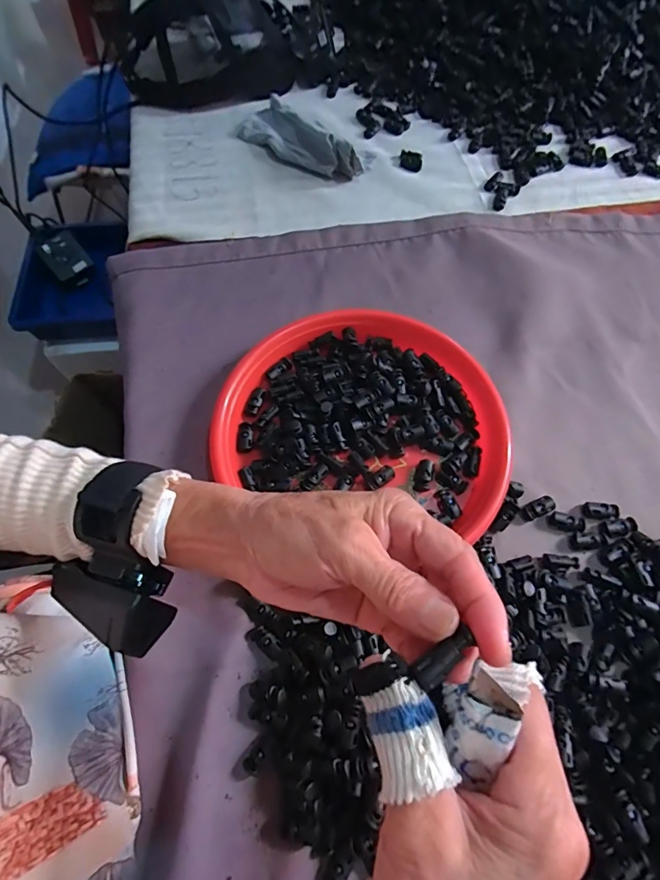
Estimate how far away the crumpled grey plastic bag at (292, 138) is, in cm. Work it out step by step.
Edge pixels: (252, 114), (361, 174)
Real size ≈ 15.7 cm
Apparent size = √((361 − 252)² + (174 − 114)²) = 124 px
Focal length ≈ 450 px
Depth = focal length × real size / apparent size = 450 × 15.7 / 124 = 57.0 cm
